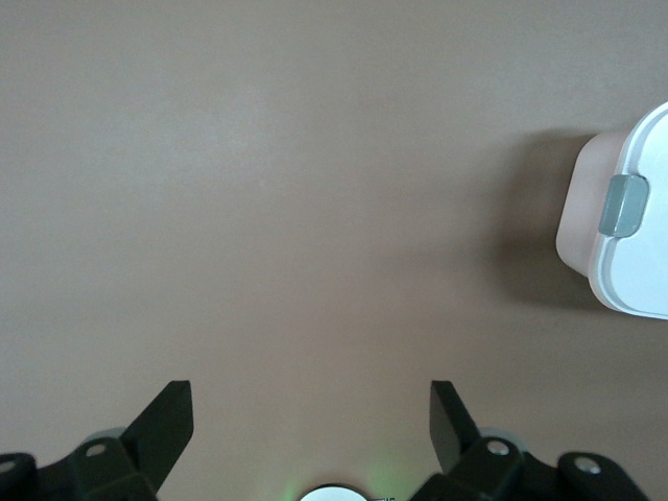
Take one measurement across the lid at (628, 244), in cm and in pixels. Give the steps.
Real span ≈ 19.4 cm
Edge pixels: (628, 136), (628, 312)
Span in the image = 312 − 136 = 176 px
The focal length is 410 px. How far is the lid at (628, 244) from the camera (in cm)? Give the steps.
Distance = focal length × real span / span in the image = 410 × 19.4 / 176 = 45.2 cm
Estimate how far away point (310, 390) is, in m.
0.65
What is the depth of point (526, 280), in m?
0.60
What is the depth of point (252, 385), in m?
0.65
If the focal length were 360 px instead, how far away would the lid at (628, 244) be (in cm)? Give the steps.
Distance = focal length × real span / span in the image = 360 × 19.4 / 176 = 39.7 cm
